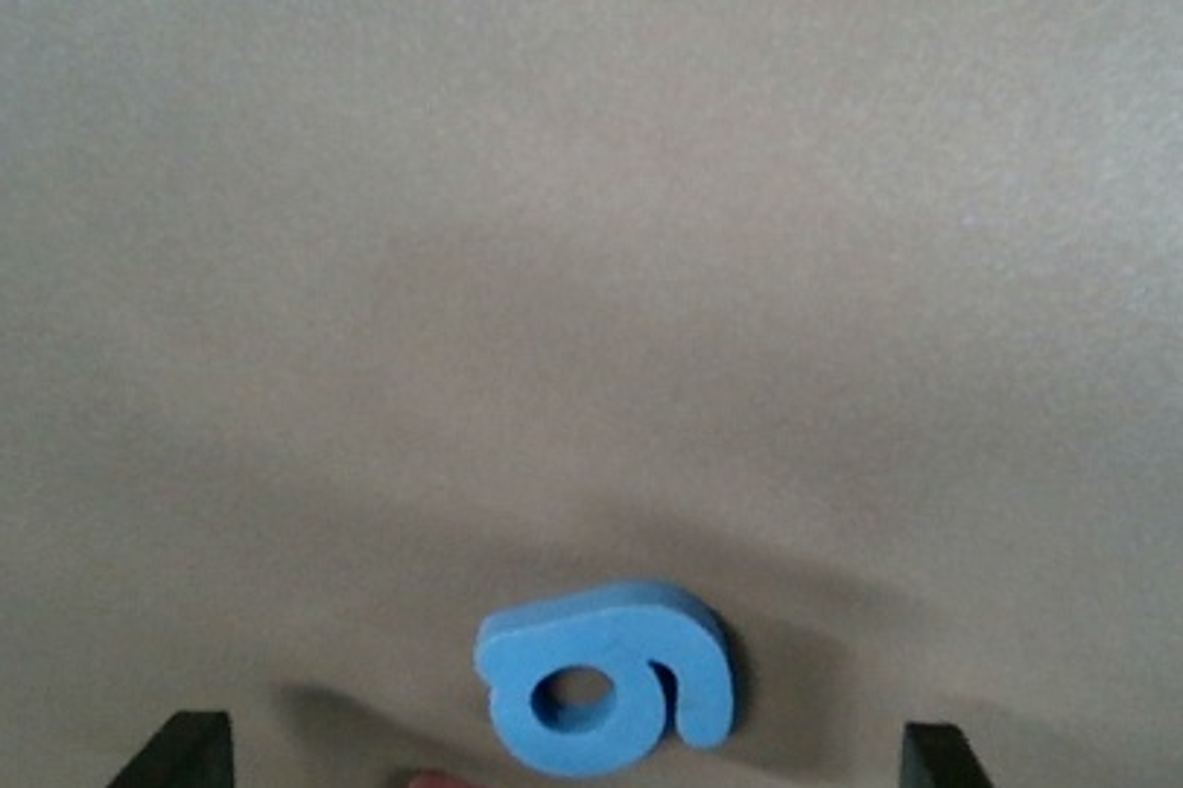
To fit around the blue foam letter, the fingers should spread 0.032 m.
